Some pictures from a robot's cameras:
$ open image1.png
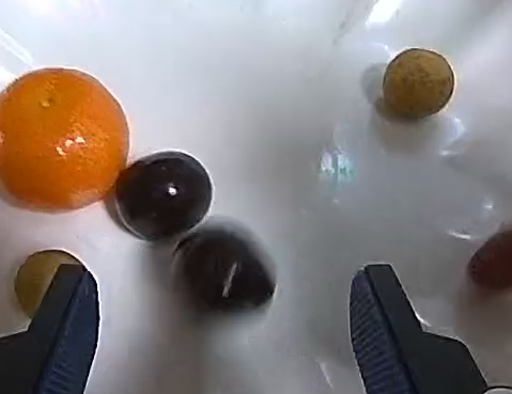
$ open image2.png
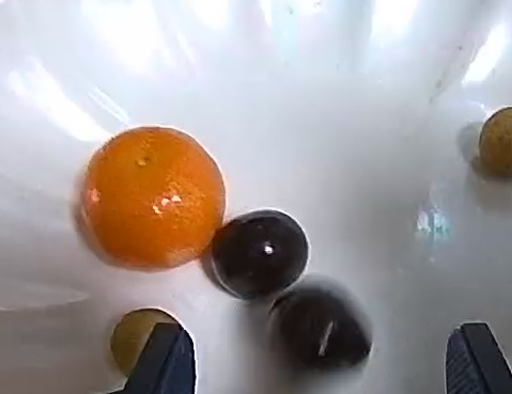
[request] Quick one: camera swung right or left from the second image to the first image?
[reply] right
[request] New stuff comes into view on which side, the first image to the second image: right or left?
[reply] left
